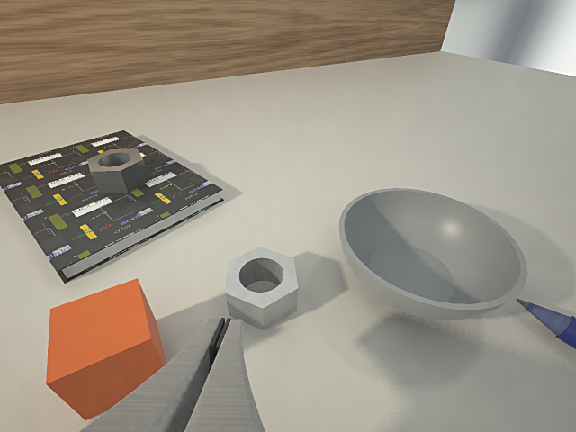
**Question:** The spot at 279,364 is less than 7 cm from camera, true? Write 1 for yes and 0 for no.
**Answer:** 0

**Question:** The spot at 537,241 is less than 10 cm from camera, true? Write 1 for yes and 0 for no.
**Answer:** 0

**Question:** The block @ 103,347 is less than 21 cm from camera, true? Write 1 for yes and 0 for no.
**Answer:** 1

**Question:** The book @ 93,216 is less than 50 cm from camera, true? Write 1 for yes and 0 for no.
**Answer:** 1

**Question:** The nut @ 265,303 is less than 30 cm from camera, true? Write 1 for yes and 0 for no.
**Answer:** 1

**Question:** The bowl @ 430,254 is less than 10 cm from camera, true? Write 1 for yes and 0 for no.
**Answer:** 0

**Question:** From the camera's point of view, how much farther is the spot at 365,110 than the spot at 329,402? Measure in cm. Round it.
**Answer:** 32

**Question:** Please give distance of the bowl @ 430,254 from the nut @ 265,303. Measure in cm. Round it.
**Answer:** 12

